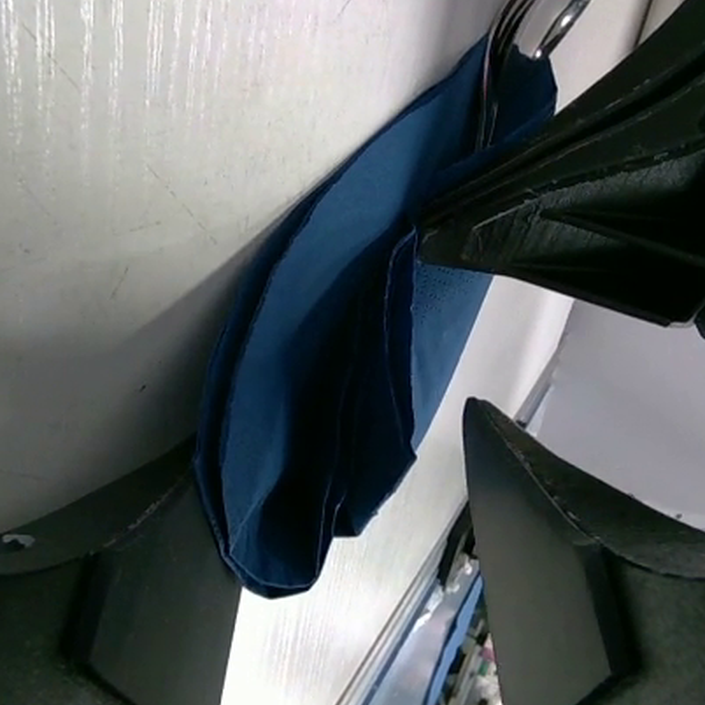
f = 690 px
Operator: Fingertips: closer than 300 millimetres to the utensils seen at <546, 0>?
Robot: yes
